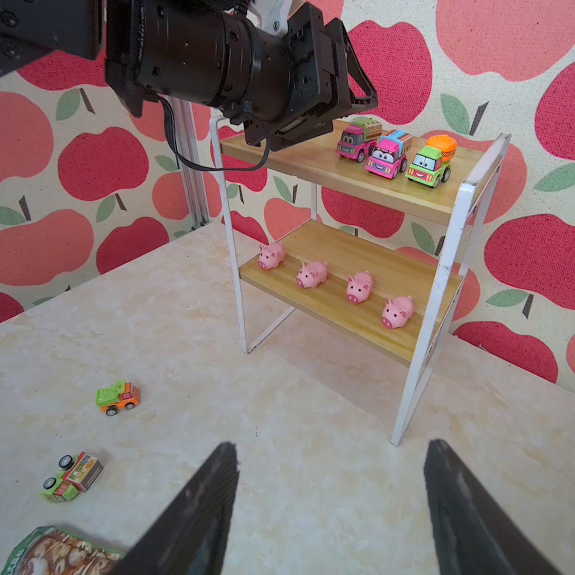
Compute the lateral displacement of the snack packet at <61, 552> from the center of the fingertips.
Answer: 277 millimetres left
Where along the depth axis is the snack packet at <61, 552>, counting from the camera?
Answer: roughly 334 millimetres
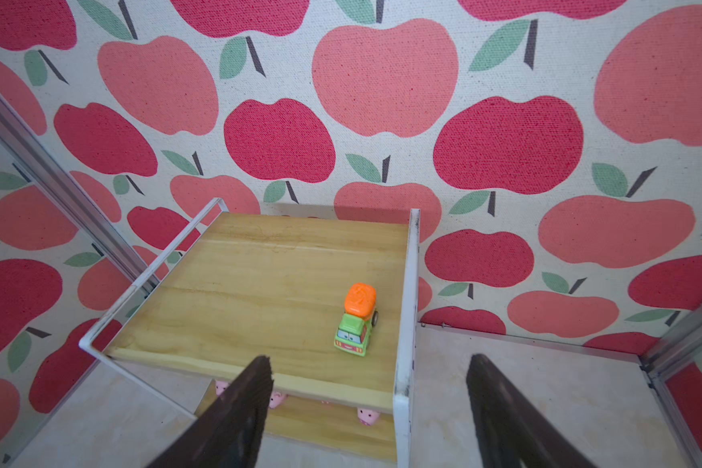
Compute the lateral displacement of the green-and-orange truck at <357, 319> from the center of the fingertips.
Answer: 8 millimetres left
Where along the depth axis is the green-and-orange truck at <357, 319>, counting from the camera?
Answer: roughly 229 millimetres
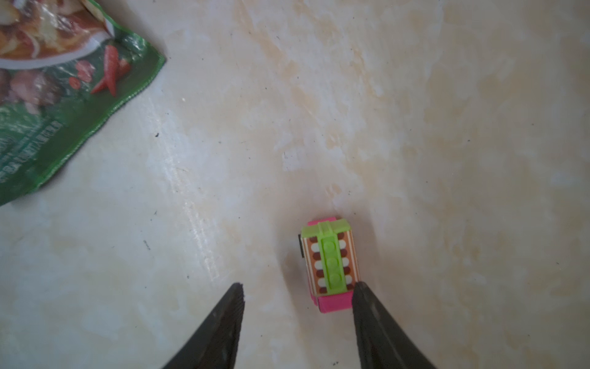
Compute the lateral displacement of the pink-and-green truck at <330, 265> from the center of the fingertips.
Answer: 17 millimetres right
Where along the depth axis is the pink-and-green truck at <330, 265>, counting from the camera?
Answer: roughly 99 millimetres
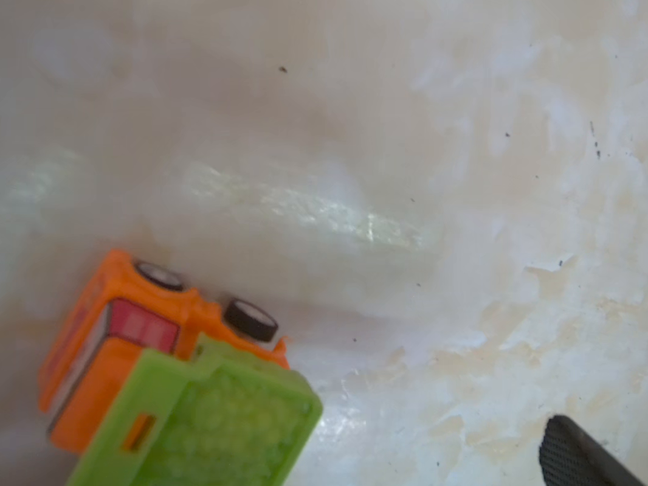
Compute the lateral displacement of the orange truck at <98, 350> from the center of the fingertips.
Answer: 41 millimetres left
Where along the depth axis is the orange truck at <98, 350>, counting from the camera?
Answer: roughly 67 millimetres
